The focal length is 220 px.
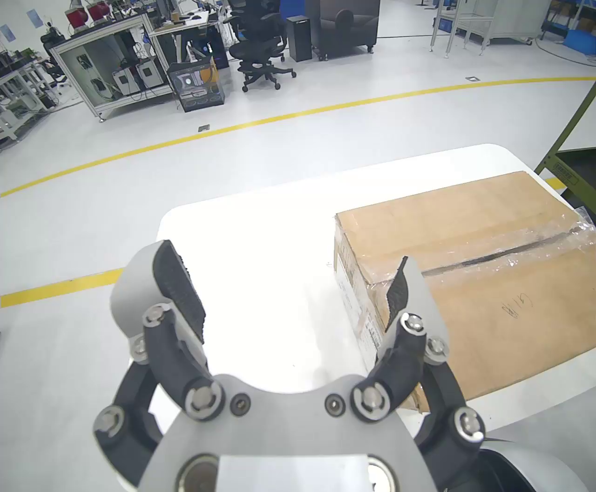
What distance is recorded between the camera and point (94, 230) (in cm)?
153.5

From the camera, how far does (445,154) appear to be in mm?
608

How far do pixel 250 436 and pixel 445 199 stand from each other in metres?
0.350

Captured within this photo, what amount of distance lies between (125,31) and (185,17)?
2.629 feet

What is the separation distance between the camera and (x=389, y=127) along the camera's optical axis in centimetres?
185.1

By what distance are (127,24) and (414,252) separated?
11.583 feet

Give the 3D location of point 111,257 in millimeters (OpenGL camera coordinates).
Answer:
(-1129, -58, -1368)

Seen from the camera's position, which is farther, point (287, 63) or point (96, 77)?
point (287, 63)

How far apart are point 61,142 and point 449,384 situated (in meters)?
4.001

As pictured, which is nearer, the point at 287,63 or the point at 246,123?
the point at 246,123

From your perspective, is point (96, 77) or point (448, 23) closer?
point (96, 77)

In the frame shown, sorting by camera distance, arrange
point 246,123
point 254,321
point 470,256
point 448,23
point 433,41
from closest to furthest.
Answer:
point 470,256 < point 254,321 < point 246,123 < point 433,41 < point 448,23

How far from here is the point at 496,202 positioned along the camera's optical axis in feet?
0.935

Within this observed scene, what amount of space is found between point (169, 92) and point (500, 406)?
3678 millimetres

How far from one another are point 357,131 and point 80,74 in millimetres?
3220

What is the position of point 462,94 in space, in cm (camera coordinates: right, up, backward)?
(173.9, 154.9, -209.5)

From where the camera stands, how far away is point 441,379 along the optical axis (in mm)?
76

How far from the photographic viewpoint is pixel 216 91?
240.8 centimetres

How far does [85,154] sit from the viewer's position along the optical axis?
222.7 centimetres

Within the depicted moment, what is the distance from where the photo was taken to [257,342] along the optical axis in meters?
0.390

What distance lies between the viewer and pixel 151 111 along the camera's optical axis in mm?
2618

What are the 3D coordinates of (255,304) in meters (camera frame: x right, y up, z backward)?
(-0.067, -0.110, -0.432)

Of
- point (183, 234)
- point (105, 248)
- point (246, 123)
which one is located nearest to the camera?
point (183, 234)
